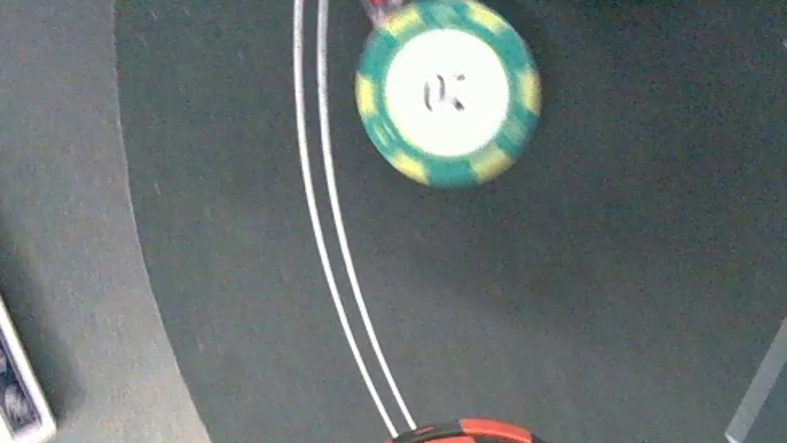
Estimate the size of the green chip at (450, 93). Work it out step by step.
Actual size ≈ 4.2 cm
Edges: (382, 26), (515, 158)
Size in the image = √((515 - 382)² + (158 - 26)²) = 187 px
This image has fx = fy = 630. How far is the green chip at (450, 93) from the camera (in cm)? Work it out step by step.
Depth = focal length × actual size / size in the image = 630 × 4.2 / 187 = 14.1 cm
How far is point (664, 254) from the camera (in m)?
0.155
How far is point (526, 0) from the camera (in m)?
0.147
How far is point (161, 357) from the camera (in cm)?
16.4
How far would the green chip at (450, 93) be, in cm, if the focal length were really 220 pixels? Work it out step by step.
Depth = focal length × actual size / size in the image = 220 × 4.2 / 187 = 4.9 cm
